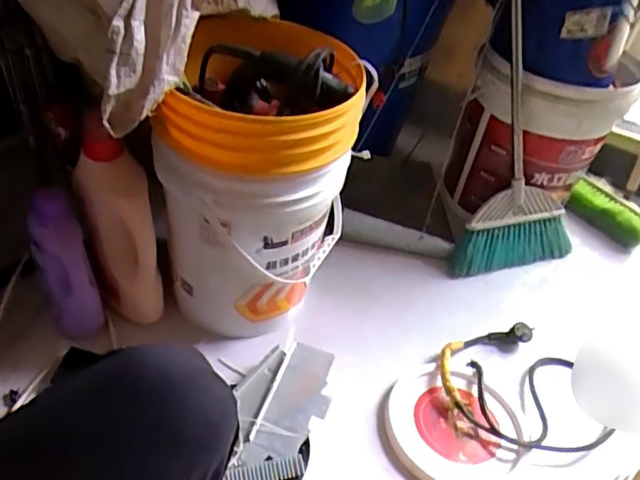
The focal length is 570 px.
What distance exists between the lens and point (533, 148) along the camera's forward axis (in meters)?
1.185

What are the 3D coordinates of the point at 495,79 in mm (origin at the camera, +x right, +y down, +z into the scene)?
(338, -314, 1174)

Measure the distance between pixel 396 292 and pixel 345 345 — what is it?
0.512 ft

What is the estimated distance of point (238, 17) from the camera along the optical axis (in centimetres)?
83.3

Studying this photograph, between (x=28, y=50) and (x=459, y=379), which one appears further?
(x=459, y=379)

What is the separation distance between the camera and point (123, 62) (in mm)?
629

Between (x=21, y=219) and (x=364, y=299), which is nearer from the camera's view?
(x=21, y=219)

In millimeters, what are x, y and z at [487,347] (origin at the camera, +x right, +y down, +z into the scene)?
(310, 201, 1108)

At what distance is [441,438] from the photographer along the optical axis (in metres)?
0.933

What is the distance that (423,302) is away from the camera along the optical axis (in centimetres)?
119.7

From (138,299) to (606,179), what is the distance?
1217mm

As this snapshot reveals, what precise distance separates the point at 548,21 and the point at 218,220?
0.699 m

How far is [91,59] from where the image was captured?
2.184ft

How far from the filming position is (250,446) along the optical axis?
850mm

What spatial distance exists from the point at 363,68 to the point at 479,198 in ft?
1.841

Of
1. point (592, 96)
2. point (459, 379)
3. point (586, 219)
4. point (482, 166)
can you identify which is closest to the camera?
point (459, 379)

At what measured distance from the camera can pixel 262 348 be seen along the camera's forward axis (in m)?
0.989

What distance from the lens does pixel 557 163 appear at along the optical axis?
1215 mm

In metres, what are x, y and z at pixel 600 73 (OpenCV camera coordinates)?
(0.519, -0.309, 1.144)

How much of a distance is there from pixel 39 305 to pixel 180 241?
28.8 cm

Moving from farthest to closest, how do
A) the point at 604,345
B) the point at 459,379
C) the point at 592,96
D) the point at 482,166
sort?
the point at 604,345 > the point at 482,166 > the point at 592,96 > the point at 459,379

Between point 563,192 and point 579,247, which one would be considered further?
point 579,247

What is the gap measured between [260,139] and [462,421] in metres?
0.572
